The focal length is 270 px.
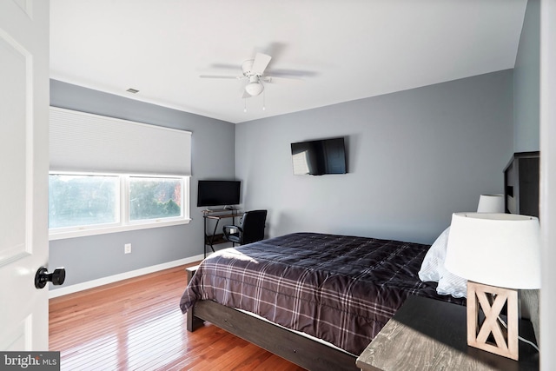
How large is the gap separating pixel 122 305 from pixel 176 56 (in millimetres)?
2636

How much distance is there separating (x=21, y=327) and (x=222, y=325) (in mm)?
1650

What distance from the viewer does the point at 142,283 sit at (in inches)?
141

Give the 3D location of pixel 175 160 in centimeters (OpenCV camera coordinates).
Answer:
(-157, -39, 420)

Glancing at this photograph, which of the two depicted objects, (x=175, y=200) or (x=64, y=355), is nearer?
(x=64, y=355)

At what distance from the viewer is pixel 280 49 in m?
2.40

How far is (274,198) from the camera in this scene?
4695mm

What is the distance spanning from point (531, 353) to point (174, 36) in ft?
9.04

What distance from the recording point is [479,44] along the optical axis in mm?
2312

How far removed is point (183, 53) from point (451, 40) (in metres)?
2.29

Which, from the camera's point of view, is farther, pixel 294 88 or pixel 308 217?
pixel 308 217

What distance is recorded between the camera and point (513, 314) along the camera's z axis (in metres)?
0.93

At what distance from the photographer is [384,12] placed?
187cm

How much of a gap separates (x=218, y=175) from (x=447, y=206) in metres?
3.52

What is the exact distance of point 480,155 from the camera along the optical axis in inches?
117

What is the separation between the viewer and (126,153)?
3.64 metres

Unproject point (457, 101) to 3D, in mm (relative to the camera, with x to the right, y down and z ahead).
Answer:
(2028, -953, 3078)

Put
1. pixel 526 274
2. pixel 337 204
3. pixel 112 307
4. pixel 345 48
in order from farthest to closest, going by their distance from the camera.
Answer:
pixel 337 204 → pixel 112 307 → pixel 345 48 → pixel 526 274

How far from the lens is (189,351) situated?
7.06ft

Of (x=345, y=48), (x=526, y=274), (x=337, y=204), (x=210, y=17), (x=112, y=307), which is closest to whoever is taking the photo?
(x=526, y=274)

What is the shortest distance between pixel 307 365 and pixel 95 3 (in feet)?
9.05

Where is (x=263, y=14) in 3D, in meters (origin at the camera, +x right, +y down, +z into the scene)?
(-0.10, -1.19, 1.90)

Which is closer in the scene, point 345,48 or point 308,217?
point 345,48
